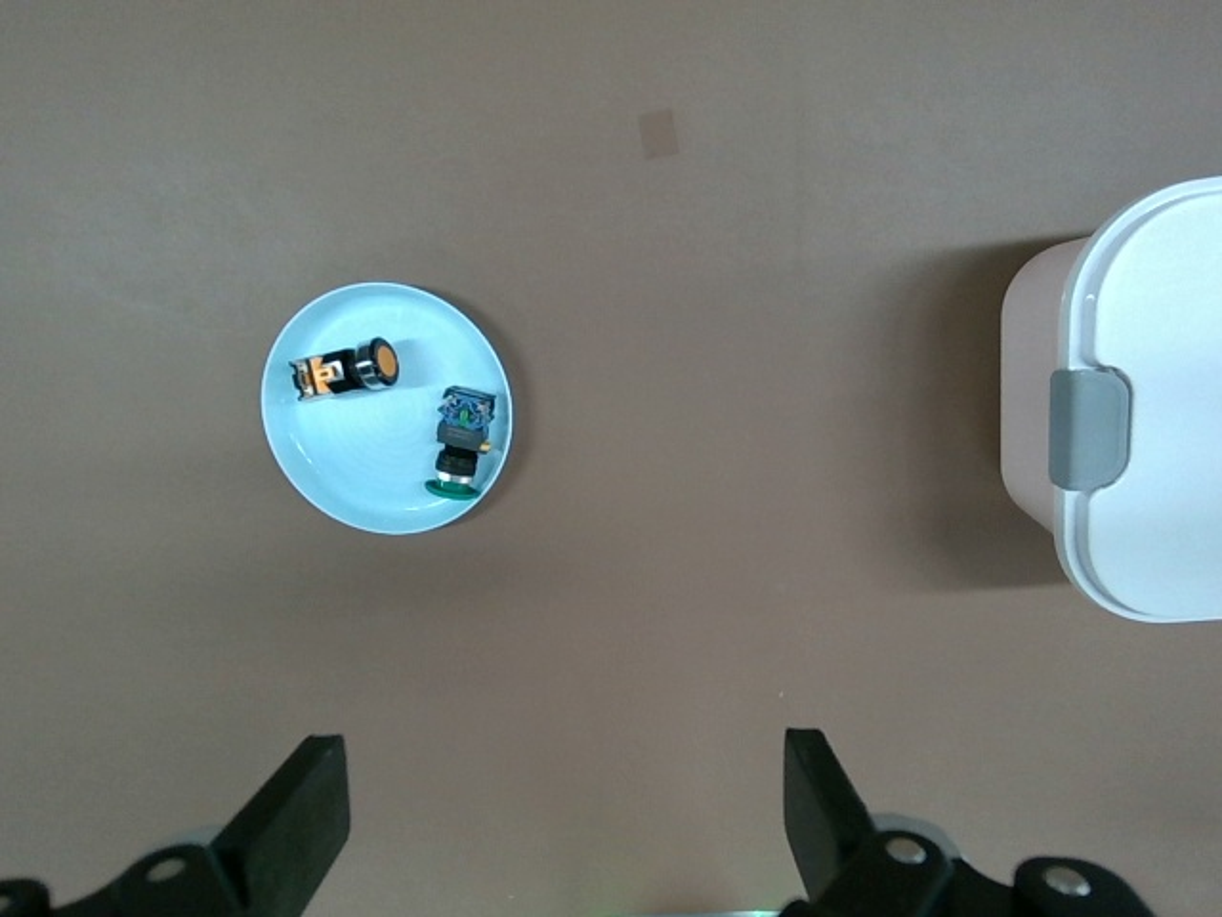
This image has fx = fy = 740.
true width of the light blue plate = 184 mm.
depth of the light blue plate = 563 mm.
